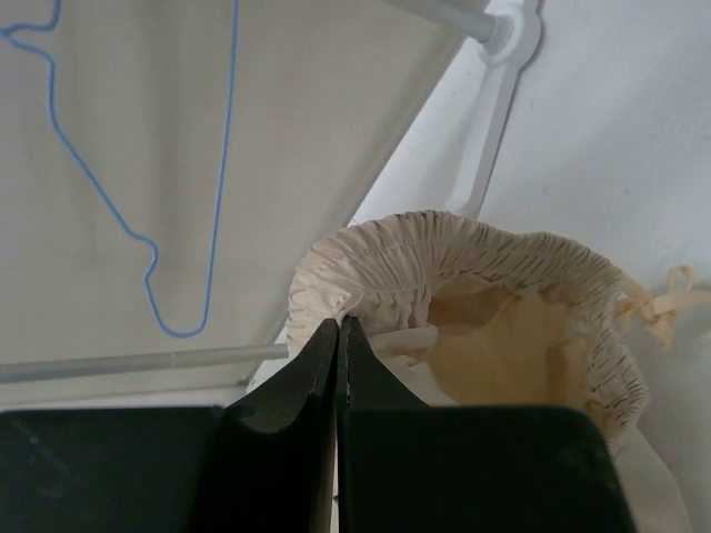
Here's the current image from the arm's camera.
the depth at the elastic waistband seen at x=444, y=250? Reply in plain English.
The elastic waistband seen at x=444, y=250 sits about 17.9 cm away.
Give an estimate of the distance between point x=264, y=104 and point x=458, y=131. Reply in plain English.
Approximately 22.8 cm.
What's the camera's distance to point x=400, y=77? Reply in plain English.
It's 53.7 cm away.
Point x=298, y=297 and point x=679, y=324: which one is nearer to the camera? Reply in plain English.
Point x=298, y=297 is the nearer one.
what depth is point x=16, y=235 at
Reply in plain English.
Maybe 55.2 cm.
